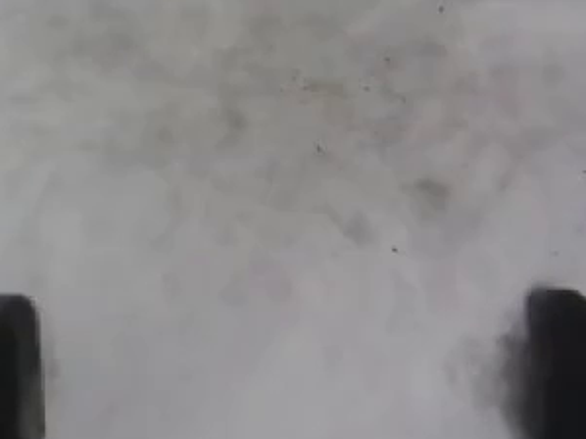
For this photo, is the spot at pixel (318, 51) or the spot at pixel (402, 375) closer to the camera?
spot at pixel (402, 375)
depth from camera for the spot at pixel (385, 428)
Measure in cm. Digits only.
34.2
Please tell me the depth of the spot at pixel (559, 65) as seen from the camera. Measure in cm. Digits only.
39.0
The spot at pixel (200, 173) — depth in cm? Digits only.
39.1
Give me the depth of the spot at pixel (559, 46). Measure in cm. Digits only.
39.4
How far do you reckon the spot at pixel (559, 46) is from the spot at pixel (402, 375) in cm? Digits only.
15.2
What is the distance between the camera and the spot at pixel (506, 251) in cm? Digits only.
36.1
